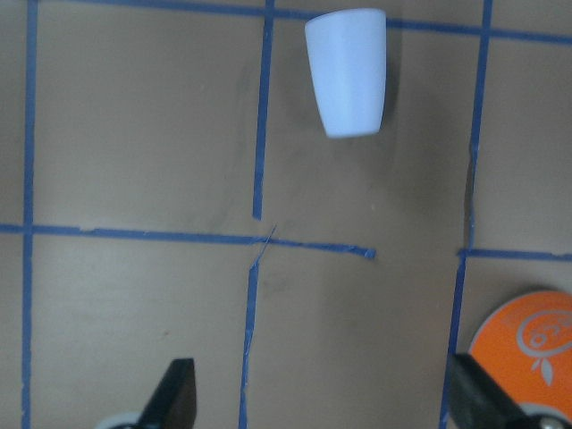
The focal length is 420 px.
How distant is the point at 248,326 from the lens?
1.544 ft

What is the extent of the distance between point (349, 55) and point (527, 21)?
227mm

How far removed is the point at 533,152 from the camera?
0.470 m

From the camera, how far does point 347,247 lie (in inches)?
18.45

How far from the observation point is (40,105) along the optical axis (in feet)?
1.422

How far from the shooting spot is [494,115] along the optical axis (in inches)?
18.24

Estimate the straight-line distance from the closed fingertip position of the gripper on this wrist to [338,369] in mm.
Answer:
347

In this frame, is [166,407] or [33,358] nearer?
[166,407]

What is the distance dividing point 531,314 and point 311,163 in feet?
0.913

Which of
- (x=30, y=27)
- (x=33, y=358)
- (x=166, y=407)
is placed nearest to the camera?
(x=166, y=407)

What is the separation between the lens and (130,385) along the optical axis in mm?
469

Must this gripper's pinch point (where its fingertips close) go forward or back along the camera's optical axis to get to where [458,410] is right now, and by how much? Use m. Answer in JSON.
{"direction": "back", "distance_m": 0.023}

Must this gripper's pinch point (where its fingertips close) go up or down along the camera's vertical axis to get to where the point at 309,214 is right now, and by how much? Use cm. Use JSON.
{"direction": "up", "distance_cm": 5.9}

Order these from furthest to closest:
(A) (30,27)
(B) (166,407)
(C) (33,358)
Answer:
(C) (33,358) → (A) (30,27) → (B) (166,407)

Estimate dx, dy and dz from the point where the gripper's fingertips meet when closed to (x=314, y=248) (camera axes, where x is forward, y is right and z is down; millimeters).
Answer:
(306, 18, -21)

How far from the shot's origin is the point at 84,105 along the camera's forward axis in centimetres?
43.6

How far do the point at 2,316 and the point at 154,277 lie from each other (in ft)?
0.562

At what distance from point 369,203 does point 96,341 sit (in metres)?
0.342

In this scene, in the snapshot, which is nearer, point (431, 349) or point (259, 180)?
point (259, 180)

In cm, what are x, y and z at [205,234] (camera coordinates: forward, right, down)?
(45.7, -9.0, 2.1)

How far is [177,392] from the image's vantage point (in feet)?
0.404

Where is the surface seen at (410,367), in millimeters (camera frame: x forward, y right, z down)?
(487, 145, 179)

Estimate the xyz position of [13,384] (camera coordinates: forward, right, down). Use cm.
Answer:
(46.1, -30.6, 18.9)

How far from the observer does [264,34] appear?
441mm

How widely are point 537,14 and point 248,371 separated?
20.18 inches

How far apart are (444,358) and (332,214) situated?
219 millimetres

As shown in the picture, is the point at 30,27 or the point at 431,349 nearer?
the point at 30,27
